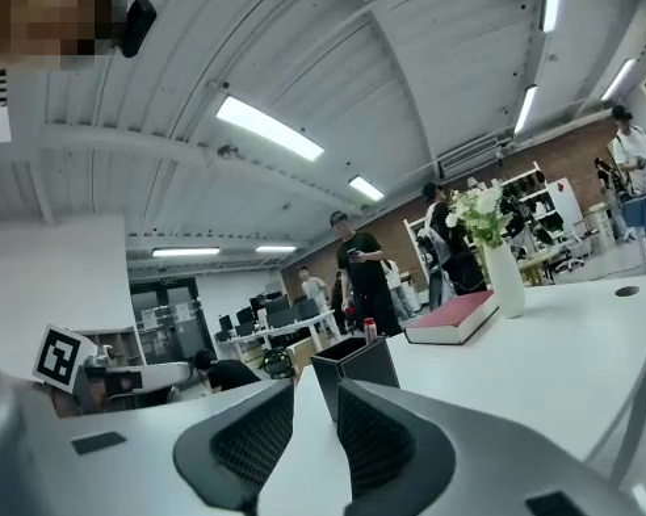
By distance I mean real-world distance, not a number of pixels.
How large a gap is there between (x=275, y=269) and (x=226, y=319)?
1.900 m

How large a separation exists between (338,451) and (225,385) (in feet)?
5.155

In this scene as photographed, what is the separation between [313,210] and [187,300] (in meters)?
3.781

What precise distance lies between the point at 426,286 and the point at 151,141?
202.79 inches

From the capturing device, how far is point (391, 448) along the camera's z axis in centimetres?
5.9

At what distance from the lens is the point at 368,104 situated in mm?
2088

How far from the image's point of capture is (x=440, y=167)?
12.217 ft

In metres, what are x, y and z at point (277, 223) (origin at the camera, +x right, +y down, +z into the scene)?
(-0.992, -0.764, 4.309)

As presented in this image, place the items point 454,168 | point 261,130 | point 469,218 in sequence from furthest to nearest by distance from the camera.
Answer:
point 454,168 > point 261,130 > point 469,218

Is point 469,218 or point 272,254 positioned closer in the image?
point 469,218

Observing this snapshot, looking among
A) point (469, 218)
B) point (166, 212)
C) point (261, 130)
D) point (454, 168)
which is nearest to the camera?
point (469, 218)

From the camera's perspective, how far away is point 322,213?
4.607m

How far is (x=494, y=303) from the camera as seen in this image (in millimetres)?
455

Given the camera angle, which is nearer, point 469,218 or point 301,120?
point 469,218

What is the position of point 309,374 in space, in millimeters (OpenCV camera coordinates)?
(-40, 347, 527)

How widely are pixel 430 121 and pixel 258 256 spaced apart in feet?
14.368

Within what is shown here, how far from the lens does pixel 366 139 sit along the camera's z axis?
2.717 metres

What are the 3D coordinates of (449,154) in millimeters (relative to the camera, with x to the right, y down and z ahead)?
(2452, -2068, 3354)

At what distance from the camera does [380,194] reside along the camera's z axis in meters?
3.750

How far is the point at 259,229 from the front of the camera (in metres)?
4.216

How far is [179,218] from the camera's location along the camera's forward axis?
274.7cm

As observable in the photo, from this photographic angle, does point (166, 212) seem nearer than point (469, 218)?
No

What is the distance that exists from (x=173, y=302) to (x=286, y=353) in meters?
3.394
